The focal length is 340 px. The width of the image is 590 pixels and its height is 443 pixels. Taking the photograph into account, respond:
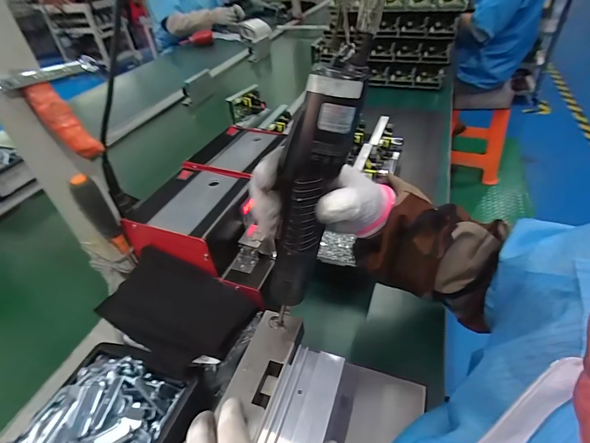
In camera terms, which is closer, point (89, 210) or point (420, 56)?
point (89, 210)

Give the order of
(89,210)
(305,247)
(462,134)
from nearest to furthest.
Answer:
(305,247) < (89,210) < (462,134)

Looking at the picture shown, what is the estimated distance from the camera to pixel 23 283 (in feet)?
2.72

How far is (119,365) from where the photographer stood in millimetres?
344

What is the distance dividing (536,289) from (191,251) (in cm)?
33.3

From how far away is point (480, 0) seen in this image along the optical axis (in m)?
1.09

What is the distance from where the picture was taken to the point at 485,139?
162.0 centimetres

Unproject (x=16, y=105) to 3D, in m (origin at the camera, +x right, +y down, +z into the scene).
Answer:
(-0.250, -0.104, 0.304)

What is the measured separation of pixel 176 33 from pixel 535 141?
1.96 m

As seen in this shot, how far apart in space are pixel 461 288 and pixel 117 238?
39.9cm

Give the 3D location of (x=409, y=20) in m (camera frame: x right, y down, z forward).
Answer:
(0.291, -0.509, 0.860)

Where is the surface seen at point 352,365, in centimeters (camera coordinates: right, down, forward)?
(6.2, 15.8, 37.0)

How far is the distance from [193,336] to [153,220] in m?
0.14

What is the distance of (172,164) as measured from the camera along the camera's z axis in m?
0.98

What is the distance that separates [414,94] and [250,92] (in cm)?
45.9

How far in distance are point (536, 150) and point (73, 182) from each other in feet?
6.48

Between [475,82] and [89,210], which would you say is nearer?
[89,210]

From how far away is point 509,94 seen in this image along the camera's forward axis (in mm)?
1406

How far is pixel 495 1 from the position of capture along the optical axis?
1.10 meters

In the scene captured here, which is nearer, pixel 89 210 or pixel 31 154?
pixel 31 154

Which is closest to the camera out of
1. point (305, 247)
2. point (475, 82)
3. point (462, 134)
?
point (305, 247)

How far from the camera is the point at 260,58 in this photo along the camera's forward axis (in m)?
1.43

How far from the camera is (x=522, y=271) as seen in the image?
270 mm
